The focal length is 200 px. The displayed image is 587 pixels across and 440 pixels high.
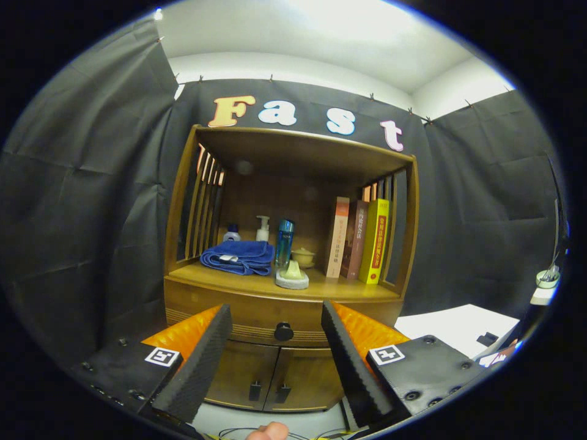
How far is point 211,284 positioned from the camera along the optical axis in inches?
15.30

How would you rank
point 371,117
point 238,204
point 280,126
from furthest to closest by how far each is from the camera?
point 371,117
point 280,126
point 238,204

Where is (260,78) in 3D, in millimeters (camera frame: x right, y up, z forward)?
(-236, 1392, 1271)

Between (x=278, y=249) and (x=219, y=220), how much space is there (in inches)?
10.70

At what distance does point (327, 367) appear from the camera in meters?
0.346

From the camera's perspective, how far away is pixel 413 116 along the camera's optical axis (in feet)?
4.820

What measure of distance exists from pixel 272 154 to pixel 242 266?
39.3 cm

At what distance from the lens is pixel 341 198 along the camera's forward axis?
0.636m

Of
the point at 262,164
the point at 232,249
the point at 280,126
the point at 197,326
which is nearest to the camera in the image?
the point at 197,326

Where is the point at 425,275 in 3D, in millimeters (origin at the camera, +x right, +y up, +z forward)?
(978, -442, 1175)

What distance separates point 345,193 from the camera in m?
0.837

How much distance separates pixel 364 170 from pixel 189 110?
4.204 feet

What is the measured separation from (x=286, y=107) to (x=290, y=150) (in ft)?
3.174

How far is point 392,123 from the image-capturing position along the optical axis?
1.373 m

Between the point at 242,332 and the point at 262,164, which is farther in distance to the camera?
the point at 262,164

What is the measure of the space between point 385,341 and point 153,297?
1.370 metres

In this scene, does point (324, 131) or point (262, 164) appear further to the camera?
point (324, 131)

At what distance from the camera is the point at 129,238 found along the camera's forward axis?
2.700 ft

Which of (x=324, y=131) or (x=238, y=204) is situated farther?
(x=324, y=131)

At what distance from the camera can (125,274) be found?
0.759 meters

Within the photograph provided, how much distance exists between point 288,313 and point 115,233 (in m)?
0.976

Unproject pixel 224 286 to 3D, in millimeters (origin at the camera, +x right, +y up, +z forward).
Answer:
(-148, -165, 390)

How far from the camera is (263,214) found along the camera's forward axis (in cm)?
79.6
